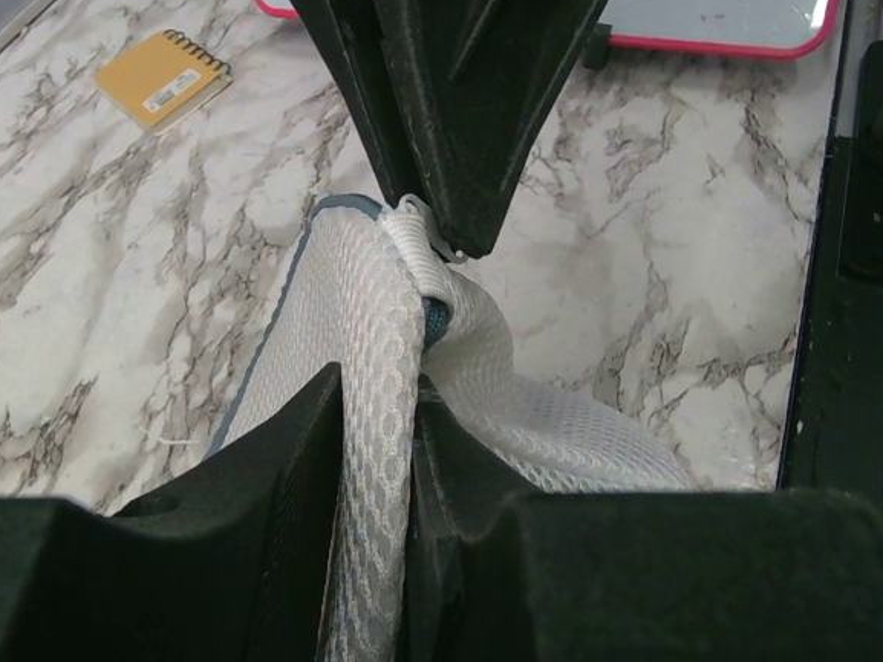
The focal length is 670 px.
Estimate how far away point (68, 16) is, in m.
0.65
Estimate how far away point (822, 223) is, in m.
0.39
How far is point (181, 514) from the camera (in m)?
0.07
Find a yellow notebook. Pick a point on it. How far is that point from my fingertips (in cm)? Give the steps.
Where the fingertips would meet: pixel (368, 386), depth: about 14.9 cm
Yellow notebook: pixel (162, 77), depth: about 55.2 cm
Forward = object depth - fingertip depth = 55.2 - 14.9 = 40.3 cm
Right of the fingertips: about -19.2 cm
Down from the fingertips: about -20.8 cm
Total distance = sqrt(forward^2 + right^2 + down^2) = sqrt(40.3^2 + (-19.2)^2 + (-20.8)^2) = 49.2 cm
